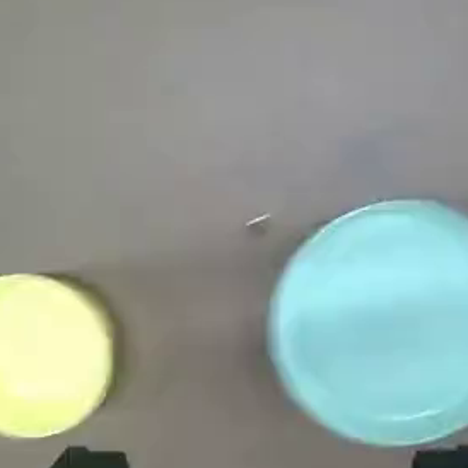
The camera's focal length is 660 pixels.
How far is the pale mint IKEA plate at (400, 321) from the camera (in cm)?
49.8
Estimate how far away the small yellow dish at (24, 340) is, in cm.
48.8
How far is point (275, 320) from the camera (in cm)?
48.4
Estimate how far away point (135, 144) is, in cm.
48.3
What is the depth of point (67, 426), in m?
0.492
